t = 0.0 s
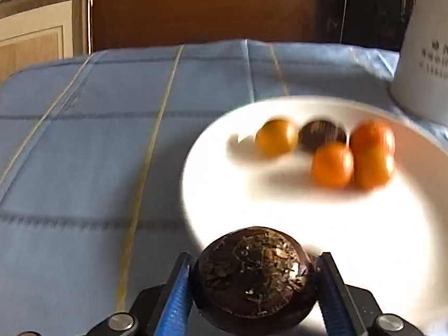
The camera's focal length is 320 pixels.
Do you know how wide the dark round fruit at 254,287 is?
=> It measures about 0.043 meters.
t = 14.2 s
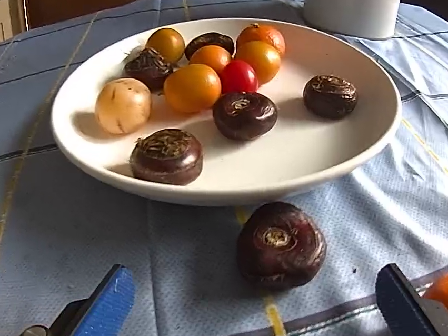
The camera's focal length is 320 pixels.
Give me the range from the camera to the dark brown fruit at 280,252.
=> About 0.140 meters.
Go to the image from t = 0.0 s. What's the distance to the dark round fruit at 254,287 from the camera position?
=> Close to 0.099 meters.
